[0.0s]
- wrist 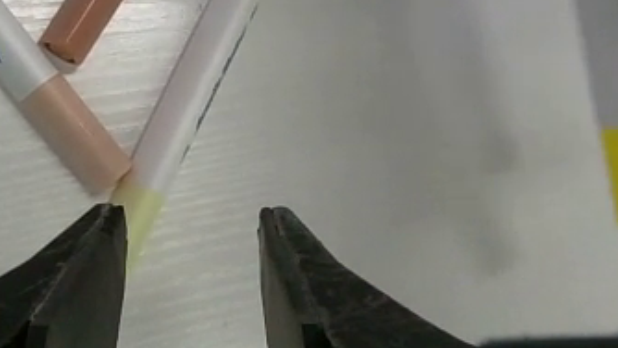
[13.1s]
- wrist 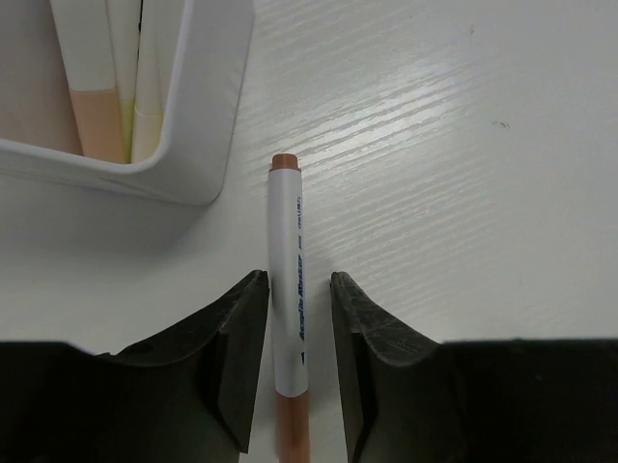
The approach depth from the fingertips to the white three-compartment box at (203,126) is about 1.1 centimetres.
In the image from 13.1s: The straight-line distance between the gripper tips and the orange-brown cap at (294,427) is 5.7 centimetres.
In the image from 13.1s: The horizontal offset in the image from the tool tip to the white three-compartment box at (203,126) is 2.5 centimetres left.
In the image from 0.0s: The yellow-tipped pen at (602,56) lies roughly 12.4 centimetres from the fingertips.
